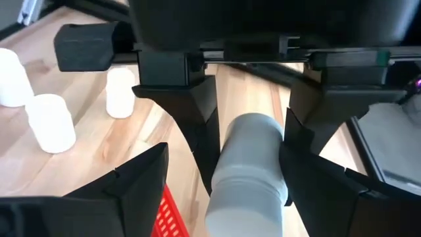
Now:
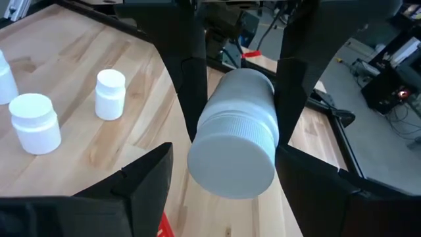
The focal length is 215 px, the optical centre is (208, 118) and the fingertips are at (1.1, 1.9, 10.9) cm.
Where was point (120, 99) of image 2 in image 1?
[130, 97]
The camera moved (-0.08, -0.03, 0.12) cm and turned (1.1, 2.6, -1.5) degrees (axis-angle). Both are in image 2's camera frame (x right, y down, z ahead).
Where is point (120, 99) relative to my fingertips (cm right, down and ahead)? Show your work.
In image 1: (130, 97)
Lens distortion: small
Without the rotation = (130, 97) rotated by (-1.1, -2.6, 1.5) degrees = (119, 99)
Parallax in x = 119 - 120 = -1 px, too small to triangulate
Depth ≈ 30.9 cm
Right of the camera = (x - centre x) * depth / focal length = (120 - 208) * 30.9 / 215 = -12.6 cm
Down from the camera = (y - centre y) * depth / focal length = (99 - 118) * 30.9 / 215 = -2.7 cm
From the fingertips = (right, down, depth) - fingertips = (-12.6, -2.7, 30.9) - (1.1, 1.9, 10.9) = (-13.7, -4.6, 20.0) cm
If I closed now, would that point be between the fingertips? no
